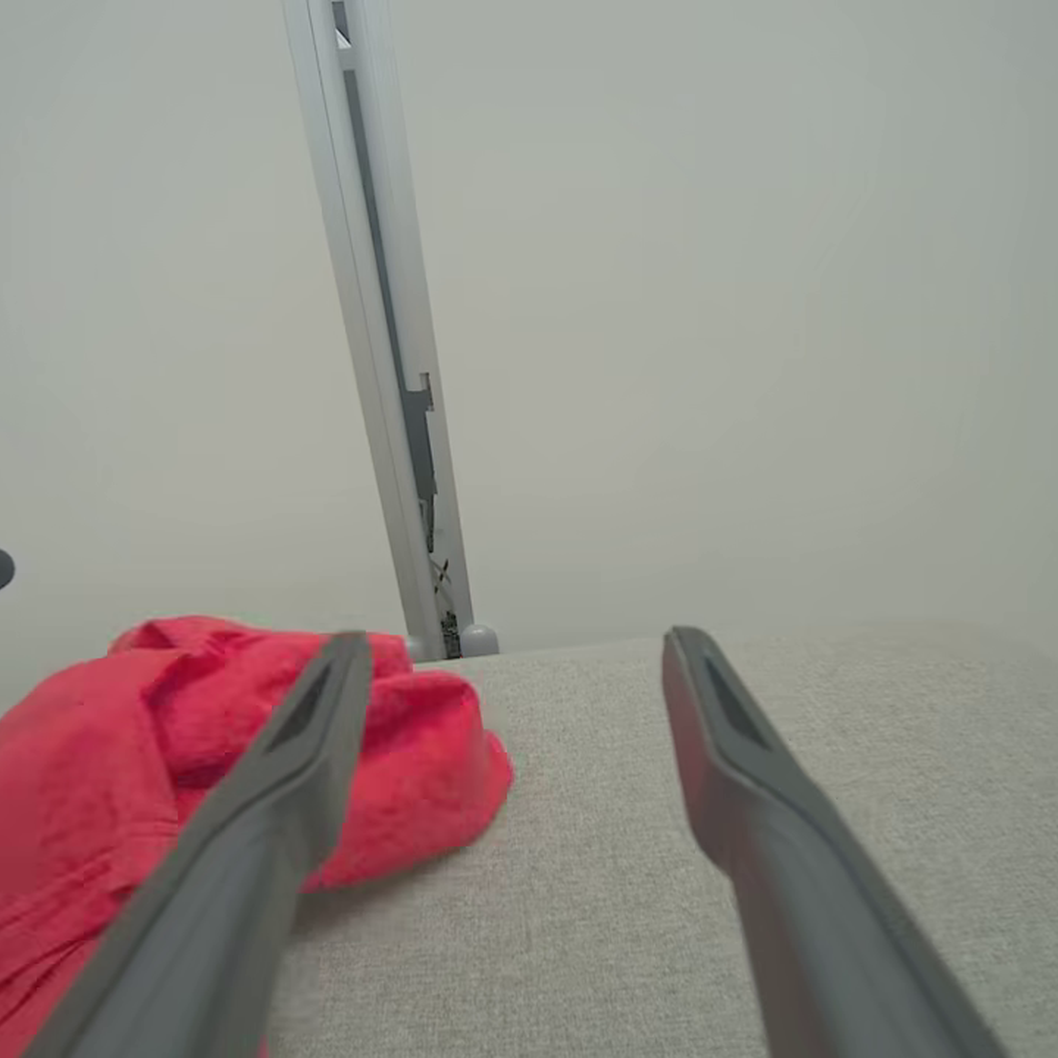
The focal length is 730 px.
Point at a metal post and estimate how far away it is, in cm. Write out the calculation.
Pixel: (372, 324)
Endpoints: (346, 334), (433, 319)
Size in pixels = sqrt((433 - 346)^2 + (334 - 319)^2) = 88 px
True size: about 7.8 cm
Depth = focal length * true size / size in pixels = 730 * 7.8 / 88 = 64.7 cm
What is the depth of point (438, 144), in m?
0.60
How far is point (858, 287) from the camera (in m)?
0.65
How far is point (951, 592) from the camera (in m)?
0.76
